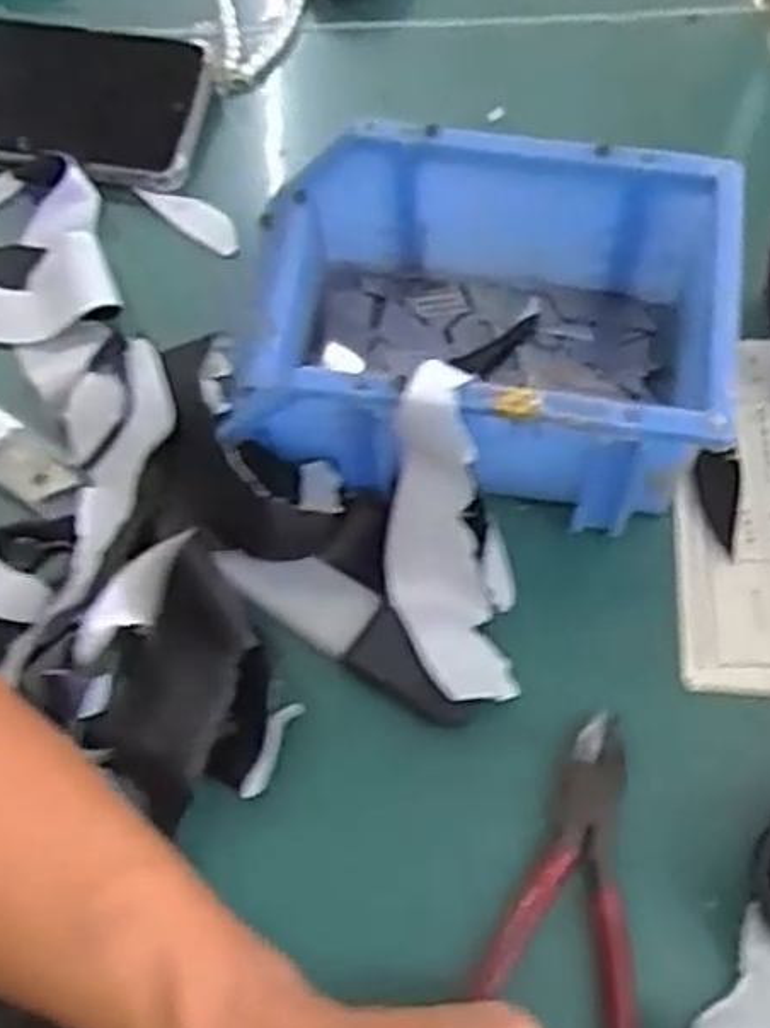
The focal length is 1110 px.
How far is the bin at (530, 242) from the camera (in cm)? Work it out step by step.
Endpoints: (243, 340), (737, 340)
Real span ≈ 18.1 cm
Apparent span = 737 - 243 = 494 px
Distance = focal length × real span / apparent span = 1110 × 18.1 / 494 = 40.7 cm
